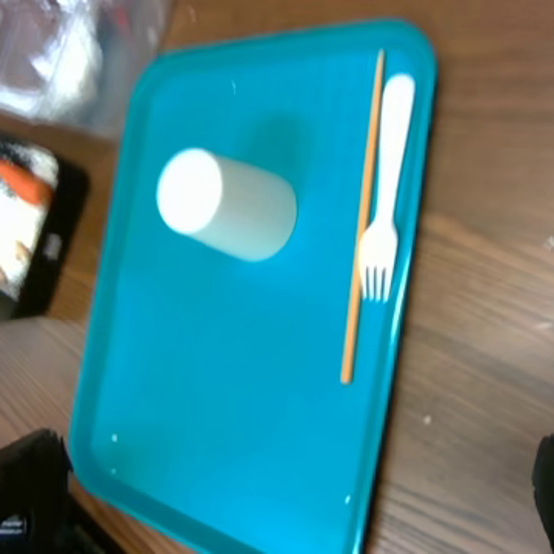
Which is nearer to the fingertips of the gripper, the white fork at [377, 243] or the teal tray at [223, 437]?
The white fork
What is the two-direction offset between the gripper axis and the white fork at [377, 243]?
52 mm to the right; 54 mm down
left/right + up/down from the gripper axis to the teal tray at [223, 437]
63 mm to the left; 213 mm down
